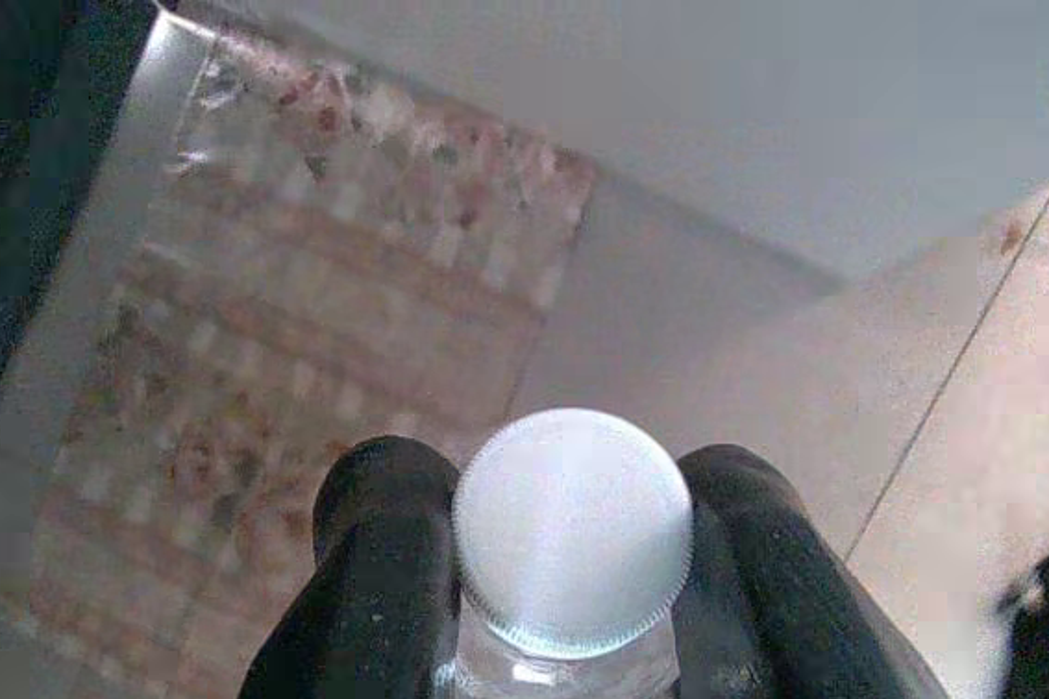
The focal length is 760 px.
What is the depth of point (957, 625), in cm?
67.3
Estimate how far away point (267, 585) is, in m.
0.73
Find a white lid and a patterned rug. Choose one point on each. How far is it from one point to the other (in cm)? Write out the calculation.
White lid: pixel (570, 503), depth ≈ 8.6 cm
Patterned rug: pixel (341, 278), depth ≈ 70.6 cm
Gap in the image plane ≈ 23.1 cm
Depth gap = 70.6 - 8.6 = 62.0 cm
Straight-line distance = √(gap in the image plane² + depth gap²) = √(23.1² + 62.0²) = 66.2 cm
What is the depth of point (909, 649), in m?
0.06
